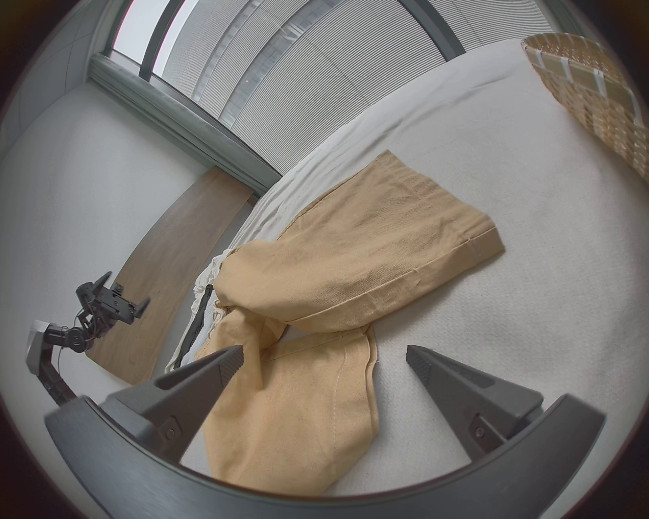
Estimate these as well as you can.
1. How far away from the viewer does the spot at pixel [310, 358] sit in cm?
About 13.1 cm
2. does the spot at pixel [227, 142] sit closer to the lens than the spot at pixel [262, 211] does
No
3. What depth does the camera see the spot at pixel [365, 353] at in cm?
About 10.4 cm
4. What's the difference between how far the spot at pixel [335, 303] is and how far the spot at pixel [472, 313] is from the camera in cm?
About 4.1 cm
5. Would you say the spot at pixel [297, 309] sits under 28 cm away from the camera?
Yes
6. What distance separates the spot at pixel [472, 313] from the spot at pixel [335, 303] in cm?
About 8.2 cm
